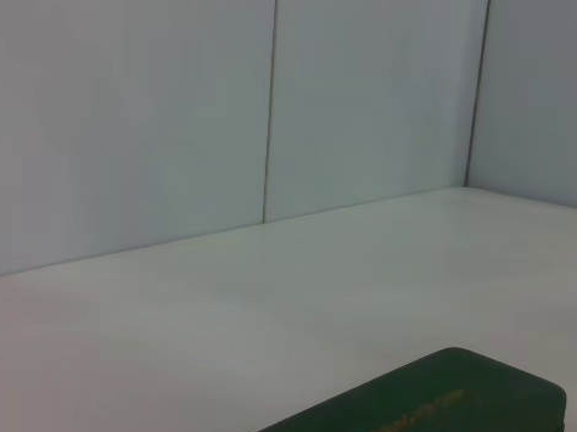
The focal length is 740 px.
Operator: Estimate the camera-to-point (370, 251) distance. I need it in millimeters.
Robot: 656 millimeters
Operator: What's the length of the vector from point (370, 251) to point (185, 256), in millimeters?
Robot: 165 millimeters
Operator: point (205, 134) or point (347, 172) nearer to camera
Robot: point (205, 134)
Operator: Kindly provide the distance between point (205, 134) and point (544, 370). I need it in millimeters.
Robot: 333 millimeters
